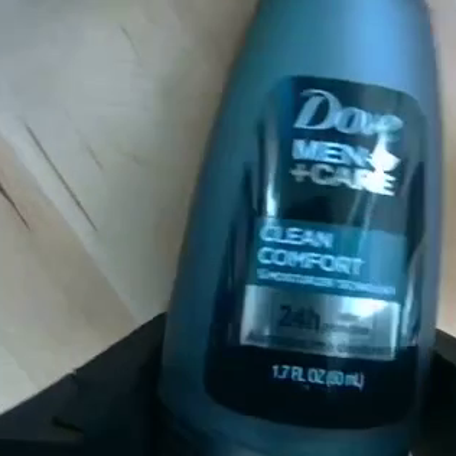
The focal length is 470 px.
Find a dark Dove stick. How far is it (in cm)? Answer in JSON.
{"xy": [310, 217], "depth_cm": 7.1}
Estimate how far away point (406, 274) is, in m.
0.074
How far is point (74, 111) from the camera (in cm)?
8.8
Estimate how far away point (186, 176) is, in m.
0.093
